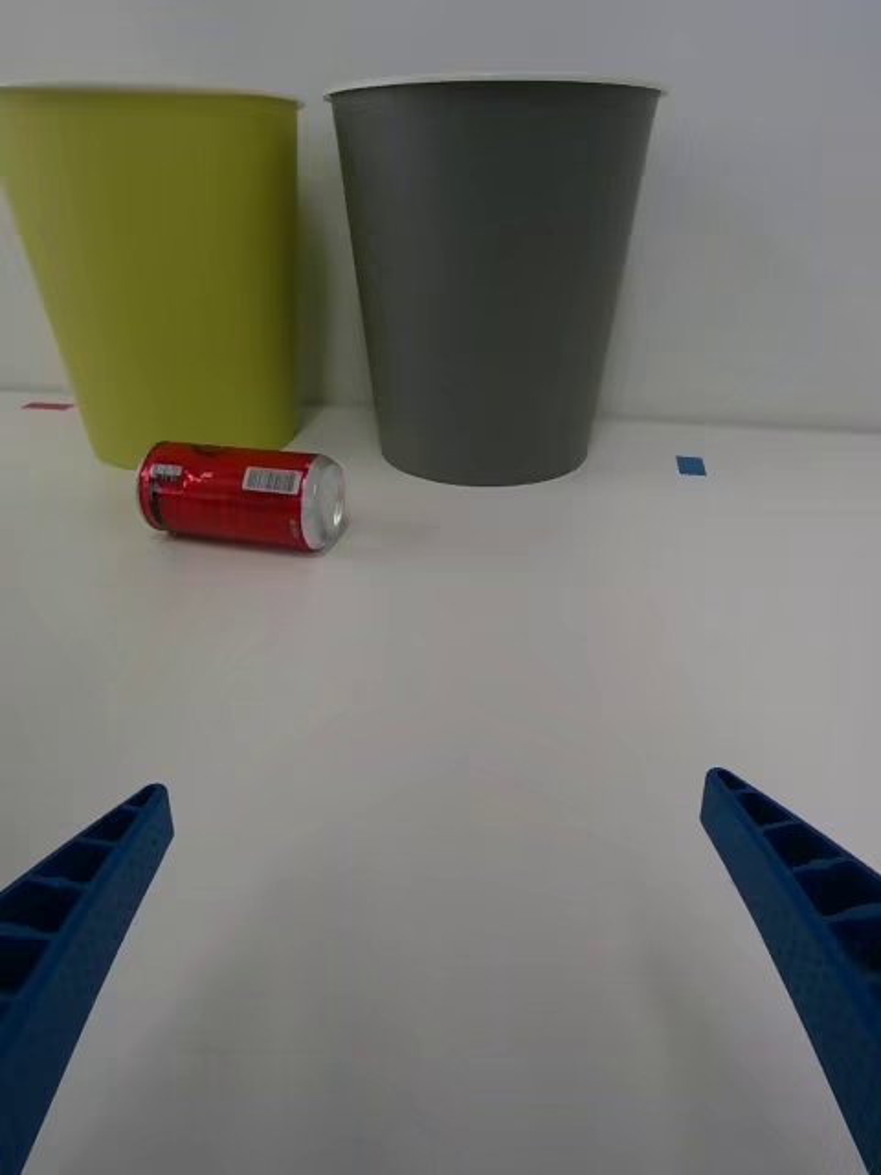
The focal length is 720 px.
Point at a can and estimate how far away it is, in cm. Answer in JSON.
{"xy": [243, 494], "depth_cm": 38.0}
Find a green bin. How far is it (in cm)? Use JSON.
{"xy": [167, 276], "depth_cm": 43.9}
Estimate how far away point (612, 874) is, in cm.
22.0
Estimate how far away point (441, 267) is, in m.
0.414
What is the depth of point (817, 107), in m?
0.490
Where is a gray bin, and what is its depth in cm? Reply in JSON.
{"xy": [492, 276], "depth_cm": 41.3}
